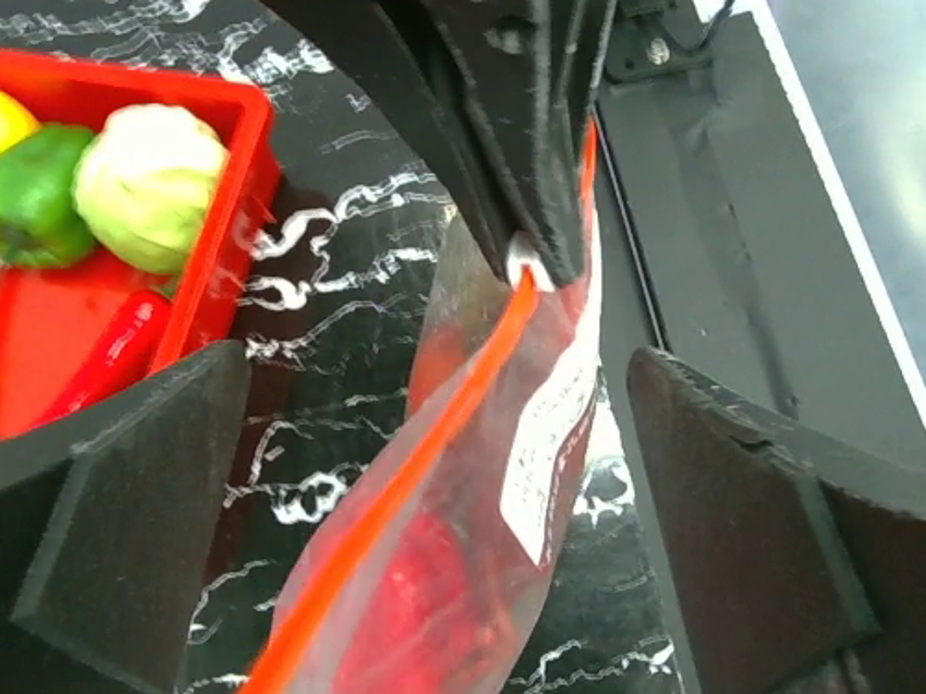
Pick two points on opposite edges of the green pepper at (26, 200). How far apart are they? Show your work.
Physical span ≈ 8.1 cm
Opposite edges: (26, 139), (26, 266)
Span in the image = 266 - 139 = 127 px
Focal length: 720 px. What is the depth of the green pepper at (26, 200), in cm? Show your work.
Distance from the camera = focal length · physical span / span in the image = 720 · 8.1 / 127 = 45.9 cm
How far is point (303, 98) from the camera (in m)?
0.51
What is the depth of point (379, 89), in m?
0.14
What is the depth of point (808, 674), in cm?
7.1
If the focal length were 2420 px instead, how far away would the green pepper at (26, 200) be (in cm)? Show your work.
Distance from the camera = focal length · physical span / span in the image = 2420 · 8.1 / 127 = 154.3 cm
